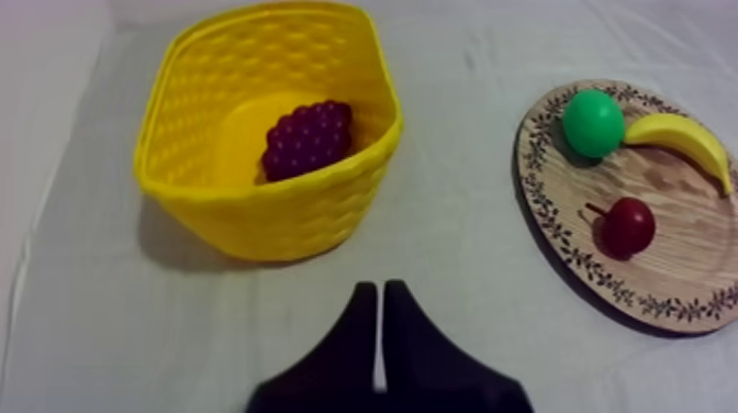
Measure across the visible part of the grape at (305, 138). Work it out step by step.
Physical span ≈ 8.0 cm
Edges: (265, 150), (351, 126)
Span in pixels = sqrt((351 - 265)^2 + (150 - 126)^2) = 89 px
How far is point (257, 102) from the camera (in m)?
0.444
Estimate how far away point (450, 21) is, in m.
0.539
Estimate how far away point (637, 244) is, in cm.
30.8
